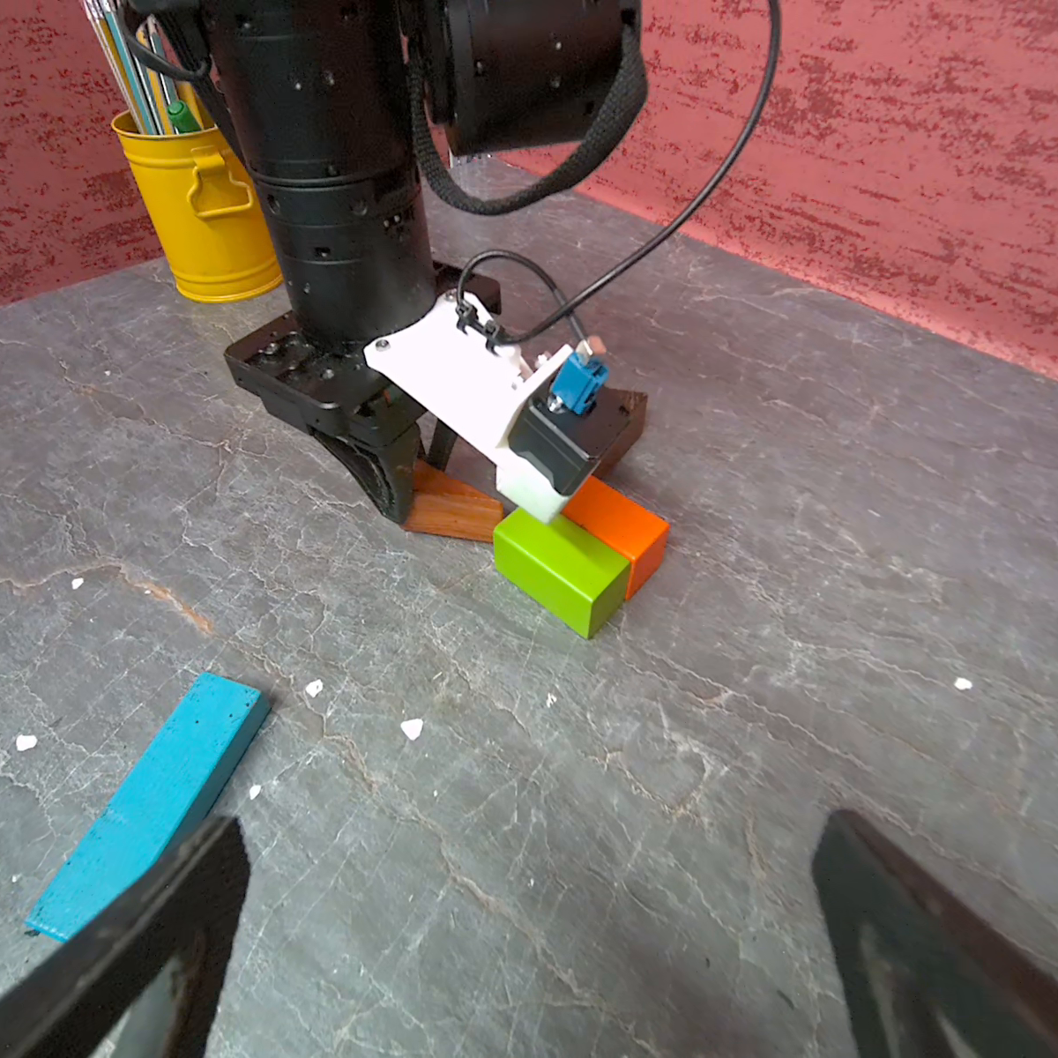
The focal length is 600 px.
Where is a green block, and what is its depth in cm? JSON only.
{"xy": [558, 563], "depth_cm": 27.0}
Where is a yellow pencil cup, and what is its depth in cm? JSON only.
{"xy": [188, 170], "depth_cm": 42.4}
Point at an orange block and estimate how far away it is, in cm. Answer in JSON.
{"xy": [599, 509], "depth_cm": 29.2}
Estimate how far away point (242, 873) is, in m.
0.10
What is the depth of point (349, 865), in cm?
21.5
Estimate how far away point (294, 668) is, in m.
0.27
